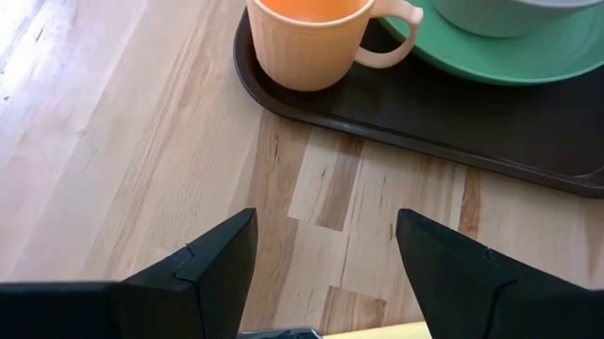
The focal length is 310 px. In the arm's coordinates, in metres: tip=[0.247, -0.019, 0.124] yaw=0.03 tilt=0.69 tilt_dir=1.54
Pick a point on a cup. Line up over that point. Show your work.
Cup: at (307, 31)
Going straight down, the gripper lands at: (310, 253)
Gap right in the image: about -0.007 m
Gap up in the image: about 0.119 m
Image right, in the arm's axes = (cos(yaw), sin(yaw)) = (cos(0.03), sin(0.03)) = (1.000, 0.030)
Image up, in the arm's axes = (-sin(yaw), cos(yaw)) = (-0.030, 1.000)
Move = gap right * image right + gap up * image up = -0.007 * (1.000, 0.030) + 0.119 * (-0.030, 1.000) = (-0.011, 0.119) m
New position = tip + move = (0.247, -0.019) + (-0.011, 0.119) = (0.236, 0.100) m
Distance to move = sqrt((-0.011)^2 + 0.119^2) = 0.120 m
Lined up to begin with (within 0.02 m)? 0.120 >= 0.02, so no
